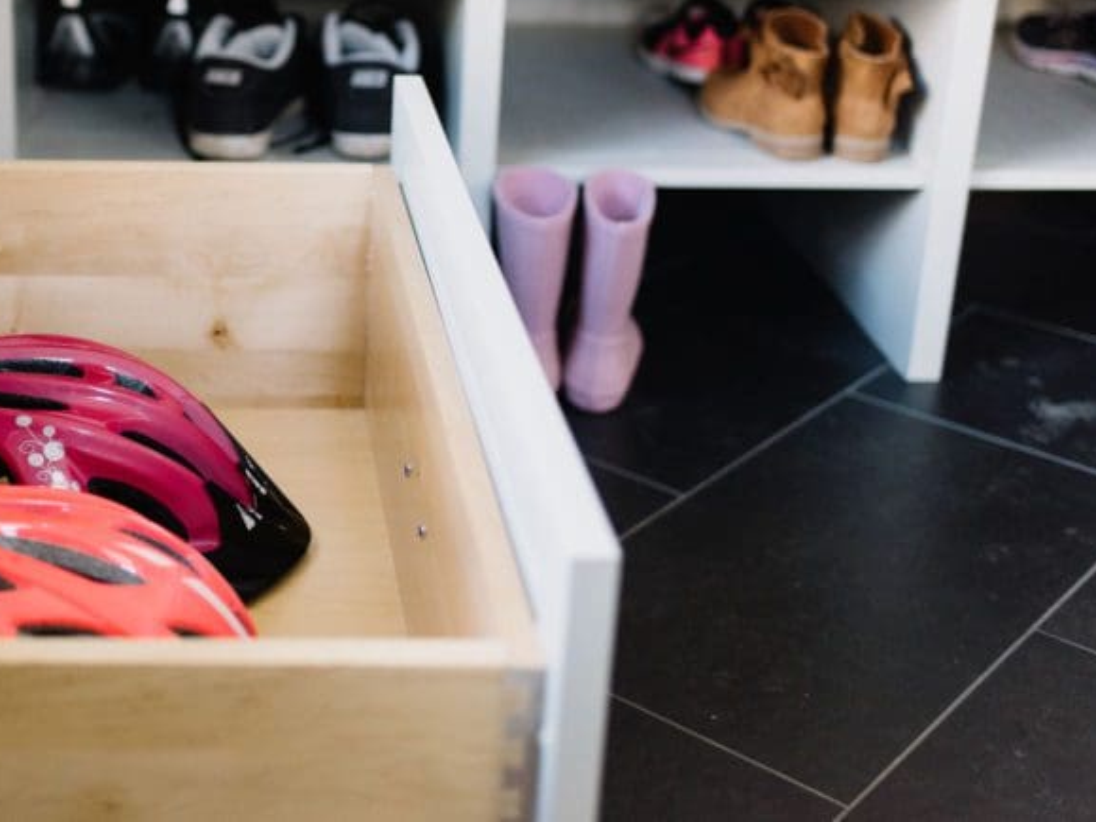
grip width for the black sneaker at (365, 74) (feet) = 0.3
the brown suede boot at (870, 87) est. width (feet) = 0.2
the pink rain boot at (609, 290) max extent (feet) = 0.7
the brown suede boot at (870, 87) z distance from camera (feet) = 7.8
